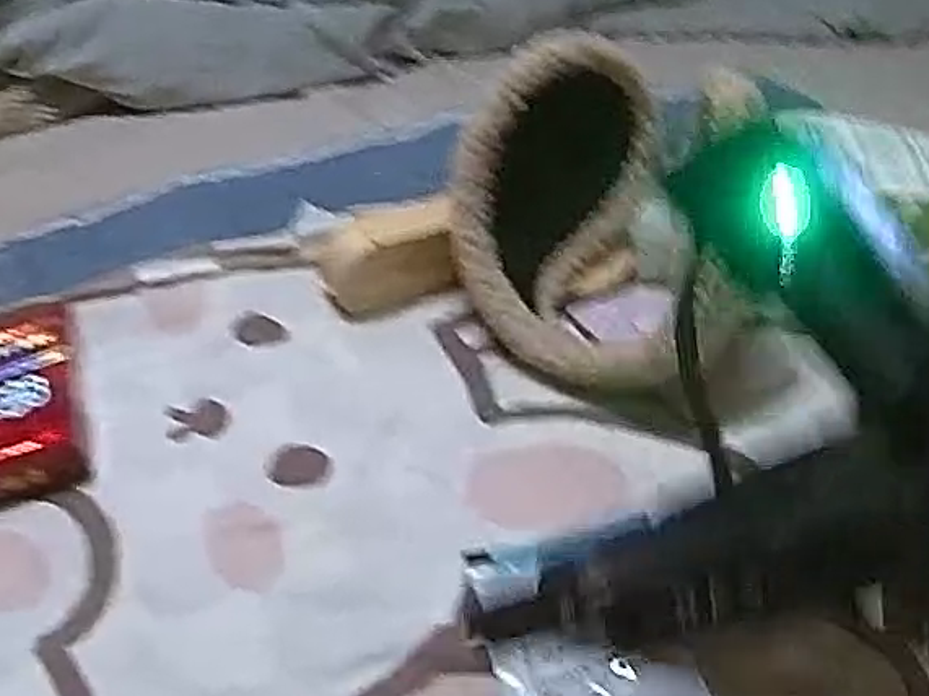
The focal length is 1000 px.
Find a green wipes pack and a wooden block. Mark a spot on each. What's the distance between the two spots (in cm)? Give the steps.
Green wipes pack: at (923, 195), depth ≈ 44.3 cm
Wooden block: at (378, 261), depth ≈ 45.3 cm
Difference in the image plane ≈ 27.4 cm
Depth difference = 45.3 − 44.3 = 1.0 cm
Straight-line distance = √(difference in the image plane² + depth difference²) = √(27.4² + 1.0²) = 27.4 cm
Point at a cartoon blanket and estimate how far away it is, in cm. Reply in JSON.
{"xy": [272, 667], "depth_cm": 33.2}
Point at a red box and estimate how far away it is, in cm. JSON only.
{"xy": [15, 407], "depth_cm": 39.4}
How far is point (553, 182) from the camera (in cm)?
45.8
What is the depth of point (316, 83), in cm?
70.9
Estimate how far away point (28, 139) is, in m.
0.664
